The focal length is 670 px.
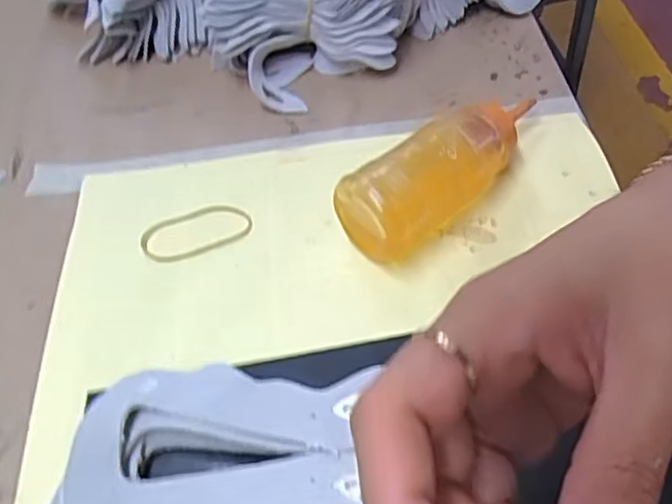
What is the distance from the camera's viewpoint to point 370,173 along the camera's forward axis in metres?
0.352

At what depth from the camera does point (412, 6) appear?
17.95 inches

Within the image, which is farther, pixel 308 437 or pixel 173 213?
pixel 173 213

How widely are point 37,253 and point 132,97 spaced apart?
13.3 cm

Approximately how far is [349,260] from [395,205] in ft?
0.158

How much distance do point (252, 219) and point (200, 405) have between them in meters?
0.133

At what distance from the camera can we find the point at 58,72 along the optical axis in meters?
0.493

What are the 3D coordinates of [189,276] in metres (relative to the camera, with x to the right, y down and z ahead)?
(-0.076, 0.011, 0.383)

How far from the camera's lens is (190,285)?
1.247ft

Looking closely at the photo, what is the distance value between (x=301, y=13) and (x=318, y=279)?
0.183 meters

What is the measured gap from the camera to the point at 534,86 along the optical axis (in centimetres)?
44.6

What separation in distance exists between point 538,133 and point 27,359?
309 millimetres

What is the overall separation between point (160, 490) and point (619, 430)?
0.186 m

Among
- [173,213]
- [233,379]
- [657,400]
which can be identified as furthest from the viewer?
[173,213]

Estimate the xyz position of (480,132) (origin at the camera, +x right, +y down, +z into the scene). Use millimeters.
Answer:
(84, -69, 376)

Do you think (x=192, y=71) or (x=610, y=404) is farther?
(x=192, y=71)

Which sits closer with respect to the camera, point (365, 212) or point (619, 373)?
point (619, 373)

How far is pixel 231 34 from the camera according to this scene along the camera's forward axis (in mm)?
448

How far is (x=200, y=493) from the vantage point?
0.902ft

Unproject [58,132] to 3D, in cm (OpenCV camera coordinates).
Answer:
(-17.2, -7.7, 44.9)

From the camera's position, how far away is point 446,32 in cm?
48.1

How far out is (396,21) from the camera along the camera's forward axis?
43.7 centimetres

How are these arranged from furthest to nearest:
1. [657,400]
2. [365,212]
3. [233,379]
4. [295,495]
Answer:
[365,212]
[233,379]
[295,495]
[657,400]
